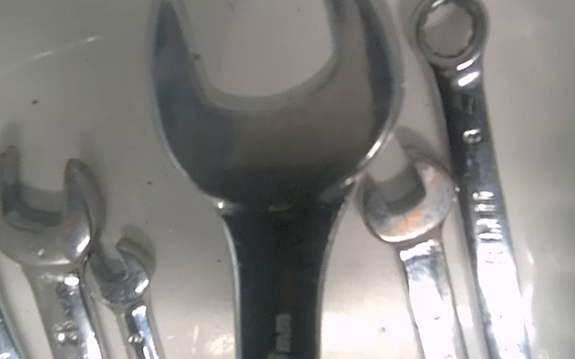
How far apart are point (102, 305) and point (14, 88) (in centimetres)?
5.1

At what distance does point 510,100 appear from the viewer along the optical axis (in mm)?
103

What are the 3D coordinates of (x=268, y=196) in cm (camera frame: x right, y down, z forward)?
(-0.3, 0.3, 7.9)

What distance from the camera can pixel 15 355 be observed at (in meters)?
0.123

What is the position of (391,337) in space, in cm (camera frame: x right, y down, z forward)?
(2.5, 3.5, 12.3)

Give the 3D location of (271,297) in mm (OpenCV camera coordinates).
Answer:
(-3, 18, 84)

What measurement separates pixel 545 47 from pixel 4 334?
0.443ft

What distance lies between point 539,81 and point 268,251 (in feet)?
0.212

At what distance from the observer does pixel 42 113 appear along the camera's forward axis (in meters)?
0.104

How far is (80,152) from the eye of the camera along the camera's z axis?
0.351 feet

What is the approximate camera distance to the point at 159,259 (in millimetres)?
116

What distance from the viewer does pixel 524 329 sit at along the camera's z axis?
0.121m

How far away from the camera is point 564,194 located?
0.110 metres

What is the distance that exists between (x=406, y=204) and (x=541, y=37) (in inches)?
1.63

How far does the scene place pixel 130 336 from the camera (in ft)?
0.401

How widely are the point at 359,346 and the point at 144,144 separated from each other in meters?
0.068

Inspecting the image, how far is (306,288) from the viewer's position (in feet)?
0.275

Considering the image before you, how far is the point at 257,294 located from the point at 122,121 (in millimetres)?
47
